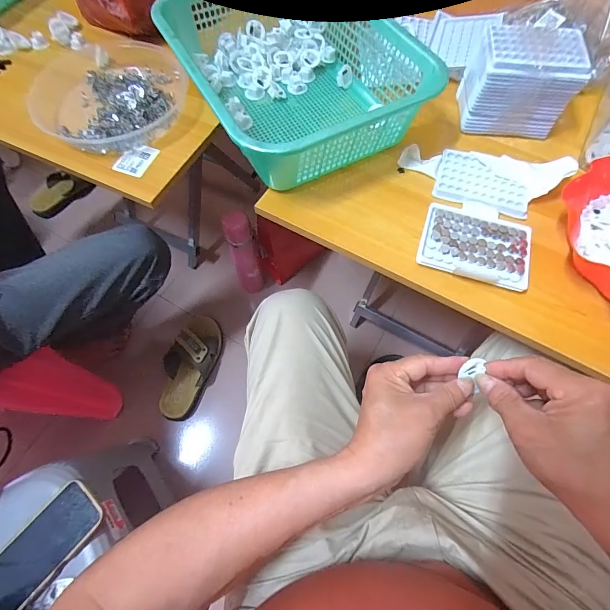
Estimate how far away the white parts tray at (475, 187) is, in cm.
47.5
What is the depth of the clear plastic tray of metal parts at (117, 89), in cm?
54.4
